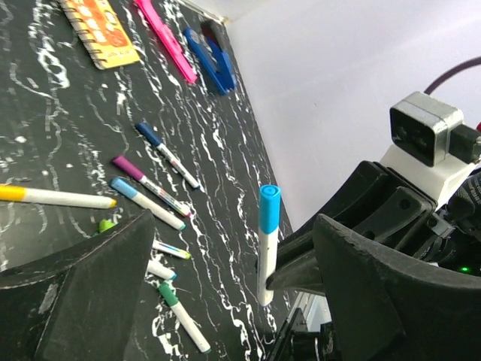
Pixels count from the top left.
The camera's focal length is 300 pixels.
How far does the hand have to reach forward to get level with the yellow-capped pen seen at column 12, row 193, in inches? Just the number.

2.6

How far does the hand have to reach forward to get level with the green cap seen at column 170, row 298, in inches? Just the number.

1.7

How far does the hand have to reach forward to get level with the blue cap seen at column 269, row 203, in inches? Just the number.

0.7

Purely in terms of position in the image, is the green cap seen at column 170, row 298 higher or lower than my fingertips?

lower

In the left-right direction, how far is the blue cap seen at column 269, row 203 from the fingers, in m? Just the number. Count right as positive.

0.021

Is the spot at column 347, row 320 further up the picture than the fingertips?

no

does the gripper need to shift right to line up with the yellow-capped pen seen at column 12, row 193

no

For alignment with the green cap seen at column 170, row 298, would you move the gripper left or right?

left

